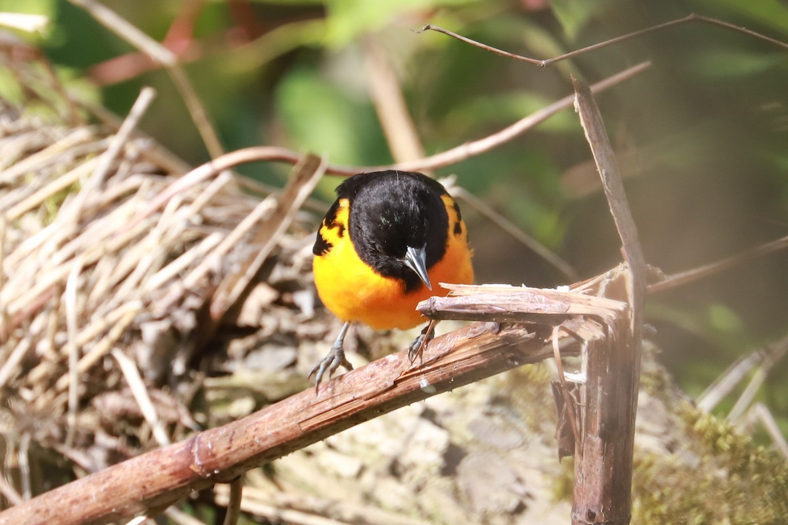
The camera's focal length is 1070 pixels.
how wide the bird located at 386,255 is? (Unit: centimetres) Just the number.
6.0
How far does the camera sit from the bird located at 386,255? (Unit: centimetres) Just the number.
39.9
